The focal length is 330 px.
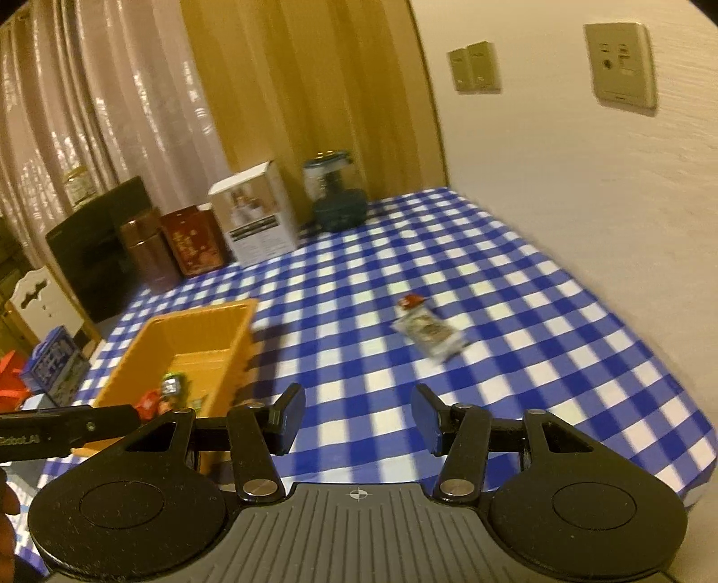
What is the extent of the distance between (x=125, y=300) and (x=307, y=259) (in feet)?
2.350

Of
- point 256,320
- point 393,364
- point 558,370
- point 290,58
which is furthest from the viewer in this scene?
point 290,58

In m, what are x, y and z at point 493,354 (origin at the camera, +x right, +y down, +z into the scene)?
(0.148, 0.049, 0.343)

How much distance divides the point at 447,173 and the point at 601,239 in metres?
0.543

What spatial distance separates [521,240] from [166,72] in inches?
66.79

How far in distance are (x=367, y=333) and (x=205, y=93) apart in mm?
656

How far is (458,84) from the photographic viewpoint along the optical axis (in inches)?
20.78

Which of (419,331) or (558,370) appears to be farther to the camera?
(419,331)

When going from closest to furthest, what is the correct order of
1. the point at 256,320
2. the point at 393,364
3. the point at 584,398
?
the point at 584,398, the point at 393,364, the point at 256,320

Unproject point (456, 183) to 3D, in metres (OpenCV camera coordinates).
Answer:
(0.242, -0.309, 0.754)

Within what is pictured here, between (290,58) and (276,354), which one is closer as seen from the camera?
(276,354)

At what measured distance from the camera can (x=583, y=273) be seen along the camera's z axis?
1.257 feet

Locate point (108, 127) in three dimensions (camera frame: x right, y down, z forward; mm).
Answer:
(-1275, -938, 1169)

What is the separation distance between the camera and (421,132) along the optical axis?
28.51 inches

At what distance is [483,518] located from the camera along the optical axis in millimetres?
48

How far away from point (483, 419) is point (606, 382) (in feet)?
0.935

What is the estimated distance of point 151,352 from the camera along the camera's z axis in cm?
45.4

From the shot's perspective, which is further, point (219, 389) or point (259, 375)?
point (259, 375)

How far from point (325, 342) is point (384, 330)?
79mm

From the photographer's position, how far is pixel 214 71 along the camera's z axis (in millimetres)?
565

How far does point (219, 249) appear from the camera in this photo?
71.8 cm

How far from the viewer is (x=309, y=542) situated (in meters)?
0.044

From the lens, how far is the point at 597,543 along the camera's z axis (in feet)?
0.113
